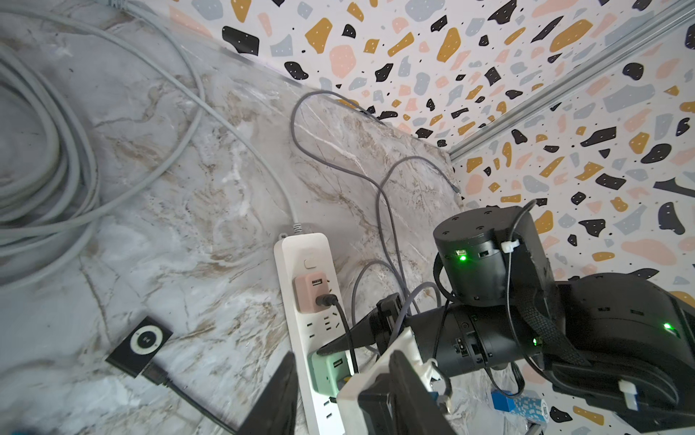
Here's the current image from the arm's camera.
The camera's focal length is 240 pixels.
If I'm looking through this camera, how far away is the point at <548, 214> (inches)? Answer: Around 24.6 in.
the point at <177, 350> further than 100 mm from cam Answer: Yes
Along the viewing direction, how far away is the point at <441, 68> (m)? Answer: 0.509 m.
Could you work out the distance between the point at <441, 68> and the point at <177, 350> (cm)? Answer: Looks like 62.2 cm.
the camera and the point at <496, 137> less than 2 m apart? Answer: Yes
